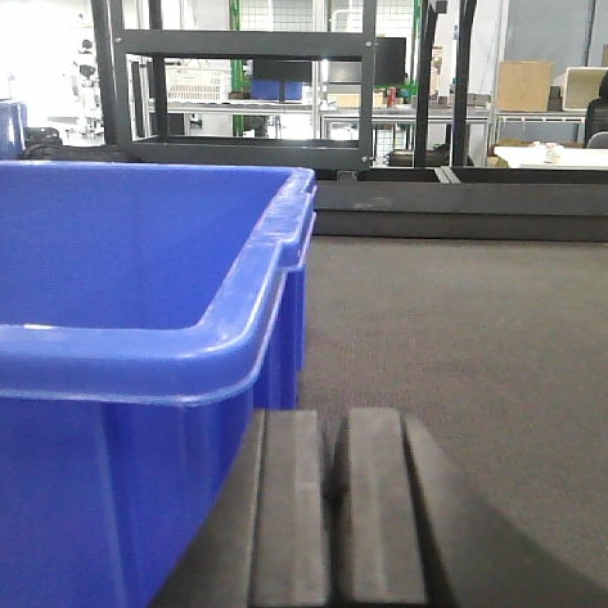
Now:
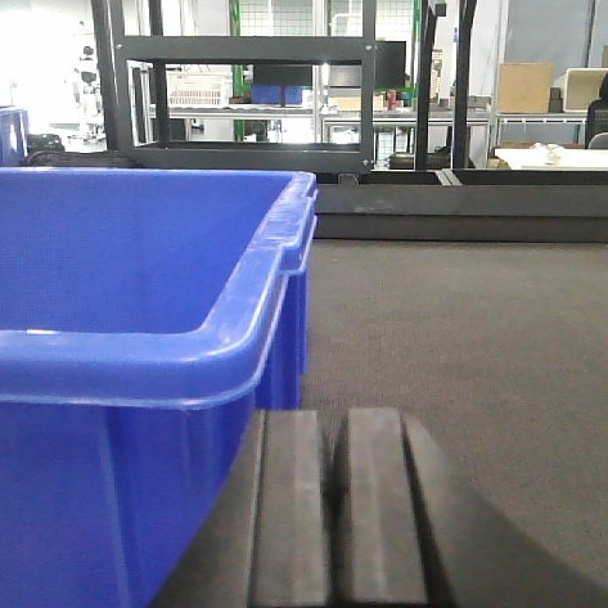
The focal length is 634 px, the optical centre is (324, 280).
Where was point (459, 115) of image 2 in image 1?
[458, 112]
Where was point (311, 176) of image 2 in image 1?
[310, 172]
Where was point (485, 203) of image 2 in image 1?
[484, 201]
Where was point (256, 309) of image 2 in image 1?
[254, 305]
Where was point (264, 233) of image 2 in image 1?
[262, 229]
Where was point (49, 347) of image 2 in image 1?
[48, 341]
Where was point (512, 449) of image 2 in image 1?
[509, 447]
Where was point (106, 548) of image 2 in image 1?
[103, 543]
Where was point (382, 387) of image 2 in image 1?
[380, 384]
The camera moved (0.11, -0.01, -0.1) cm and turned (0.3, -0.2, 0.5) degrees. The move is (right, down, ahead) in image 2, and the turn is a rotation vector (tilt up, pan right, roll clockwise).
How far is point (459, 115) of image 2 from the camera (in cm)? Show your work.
In image 1: (458, 112)
Lens distortion: small
With the camera's turn undone = (458, 112) rotated by (-0.3, 0.2, -0.5) degrees = (459, 114)
Parallax in y = 114 - 115 = -1 px, too small to triangulate
Depth: about 203.0 cm
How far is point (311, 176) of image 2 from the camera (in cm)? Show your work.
In image 1: (310, 172)
Lens distortion: small
With the camera's turn undone = (310, 172) rotated by (-0.3, 0.2, -0.5) degrees = (311, 176)
Parallax in x = 311 - 311 = 0 px, too small to triangulate
Depth: about 48.6 cm
